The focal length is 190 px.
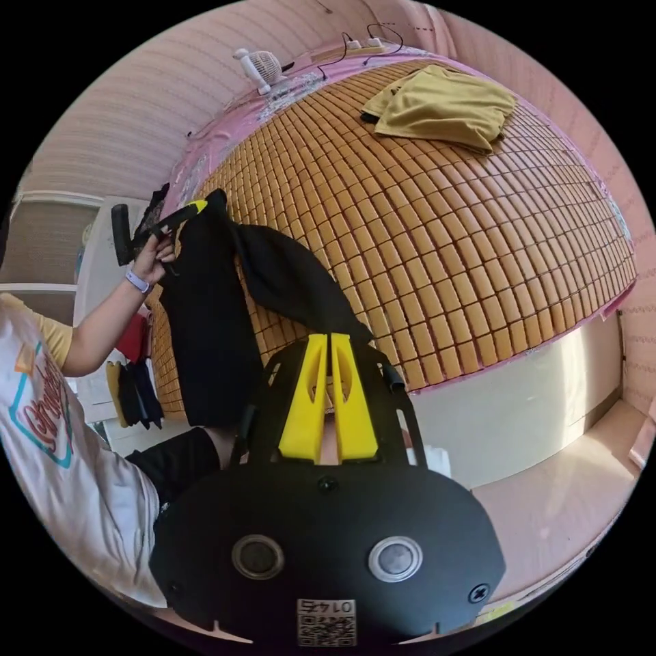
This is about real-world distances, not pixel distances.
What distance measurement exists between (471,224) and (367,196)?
6.11 inches

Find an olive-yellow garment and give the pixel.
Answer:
(444, 102)

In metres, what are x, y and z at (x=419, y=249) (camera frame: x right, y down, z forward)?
(0.116, -0.107, 0.217)

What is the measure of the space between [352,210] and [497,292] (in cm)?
23.3

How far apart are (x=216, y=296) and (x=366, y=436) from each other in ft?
1.45

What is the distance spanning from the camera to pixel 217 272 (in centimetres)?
38.8

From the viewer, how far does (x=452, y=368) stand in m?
0.20

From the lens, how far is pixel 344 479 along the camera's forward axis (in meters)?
0.04

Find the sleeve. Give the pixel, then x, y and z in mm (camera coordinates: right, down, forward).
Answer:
[294, 280], at (-52, -80, 281)

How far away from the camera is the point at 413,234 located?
8.60 inches

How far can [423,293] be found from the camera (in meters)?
0.22

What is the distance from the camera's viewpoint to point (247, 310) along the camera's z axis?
0.35m

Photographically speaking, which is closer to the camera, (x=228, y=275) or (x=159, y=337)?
(x=228, y=275)

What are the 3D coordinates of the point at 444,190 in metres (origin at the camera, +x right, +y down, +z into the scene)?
(0.161, -0.198, 0.192)

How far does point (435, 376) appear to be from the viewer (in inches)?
8.30

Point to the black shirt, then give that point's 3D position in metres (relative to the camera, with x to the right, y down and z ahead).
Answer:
(205, 329), at (-0.303, -0.010, 0.413)

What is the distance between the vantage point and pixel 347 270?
26.3 centimetres

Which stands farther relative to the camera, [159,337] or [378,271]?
[159,337]

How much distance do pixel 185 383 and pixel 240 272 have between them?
409 millimetres
